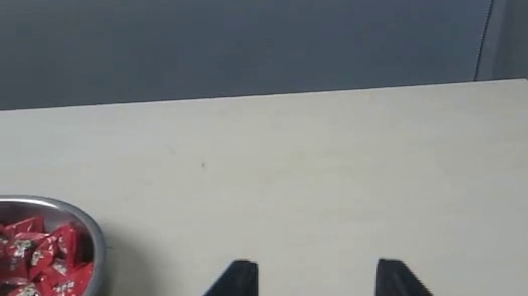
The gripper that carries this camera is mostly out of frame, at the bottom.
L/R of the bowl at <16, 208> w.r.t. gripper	left
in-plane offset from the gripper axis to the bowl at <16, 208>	25 cm left, then 11 cm down
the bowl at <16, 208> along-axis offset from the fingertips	28 cm
